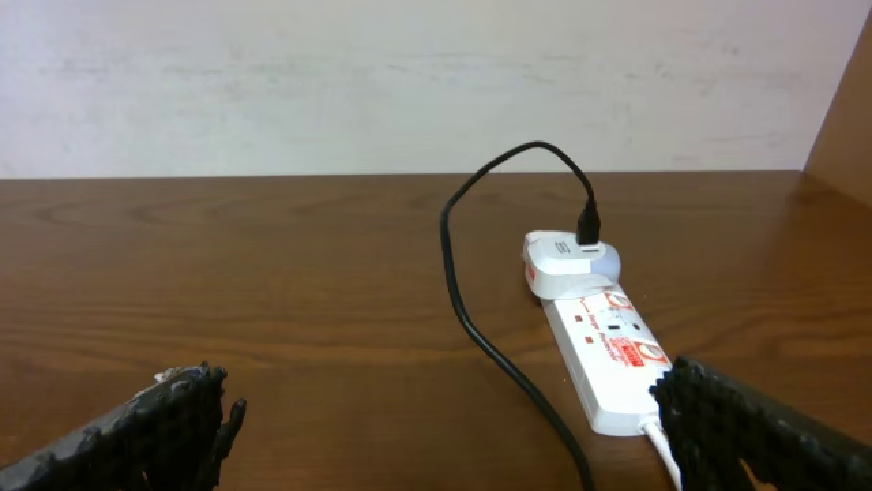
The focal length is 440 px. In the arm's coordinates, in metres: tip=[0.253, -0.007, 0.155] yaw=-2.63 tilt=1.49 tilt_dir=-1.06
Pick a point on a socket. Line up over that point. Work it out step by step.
Socket: at (606, 362)
Where the gripper would land: below the picture
Gap right in the picture ≈ 0.111 m
Gap up in the picture ≈ 0.147 m
Picture right, in the arm's axes = (cos(yaw), sin(yaw)) = (cos(-2.63), sin(-2.63)) = (-0.872, -0.490)
Picture up, in the arm's axes = (-sin(yaw), cos(yaw)) = (0.490, -0.872)
Move = gap right × picture right + gap up × picture up = 0.111 × (-0.872, -0.490) + 0.147 × (0.490, -0.872) = (-0.025, -0.183) m
Goal = tip + move = (0.253, -0.007) + (-0.025, -0.183) = (0.228, -0.190) m
Distance to move = √((-0.025)² + (-0.183)²) = 0.185 m
Lined up to begin with (within 0.02 m)? 0.185 ≥ 0.02, so no
